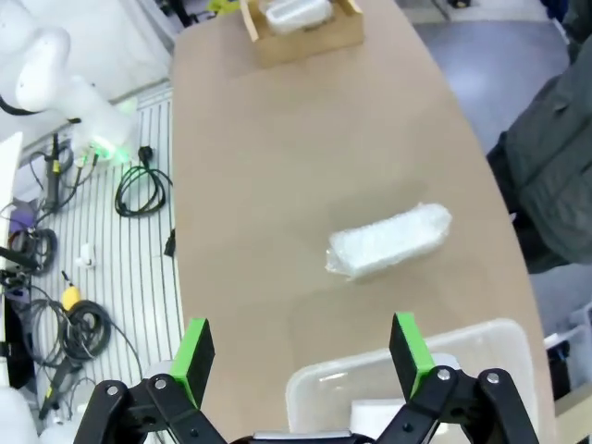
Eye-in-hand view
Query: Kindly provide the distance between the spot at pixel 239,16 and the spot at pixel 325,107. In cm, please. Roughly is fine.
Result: roughly 43cm
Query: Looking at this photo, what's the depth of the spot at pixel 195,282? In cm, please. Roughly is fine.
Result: roughly 57cm
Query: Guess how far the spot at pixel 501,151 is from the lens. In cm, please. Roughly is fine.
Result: roughly 67cm
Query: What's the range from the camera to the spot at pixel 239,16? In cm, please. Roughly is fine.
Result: roughly 79cm
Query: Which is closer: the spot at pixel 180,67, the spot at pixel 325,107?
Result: the spot at pixel 325,107
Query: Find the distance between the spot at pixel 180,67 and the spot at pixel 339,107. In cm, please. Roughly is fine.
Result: roughly 43cm
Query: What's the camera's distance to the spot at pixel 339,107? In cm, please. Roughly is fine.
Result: roughly 63cm
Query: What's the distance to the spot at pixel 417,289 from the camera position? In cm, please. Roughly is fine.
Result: roughly 50cm
